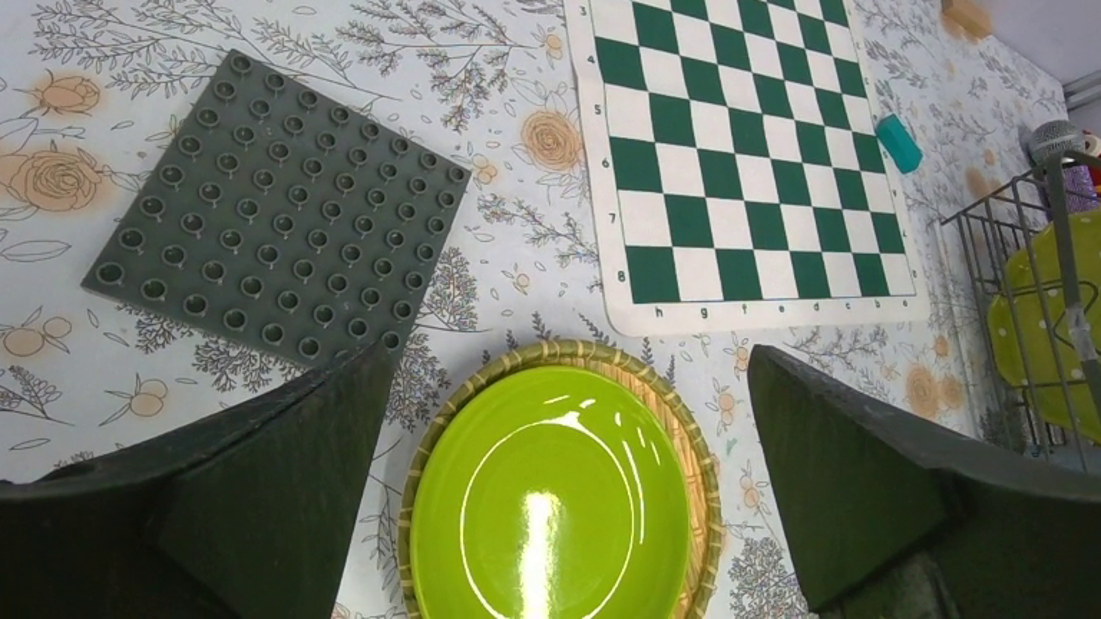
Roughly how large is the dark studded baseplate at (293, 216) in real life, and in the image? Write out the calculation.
Real size ≈ 12.4 cm
Opposite edges: (230, 339), (349, 110)
Apparent size = √((349 - 230)² + (339 - 110)²) = 258 px
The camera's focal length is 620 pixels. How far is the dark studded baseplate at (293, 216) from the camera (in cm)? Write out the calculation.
Depth = focal length · real size / apparent size = 620 · 12.4 / 258 = 29.8 cm
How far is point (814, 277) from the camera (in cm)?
46.4
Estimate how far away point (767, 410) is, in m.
0.13
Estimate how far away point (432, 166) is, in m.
0.32
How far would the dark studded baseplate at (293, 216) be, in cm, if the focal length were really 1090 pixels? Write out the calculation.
Depth = focal length · real size / apparent size = 1090 · 12.4 / 258 = 52.4 cm
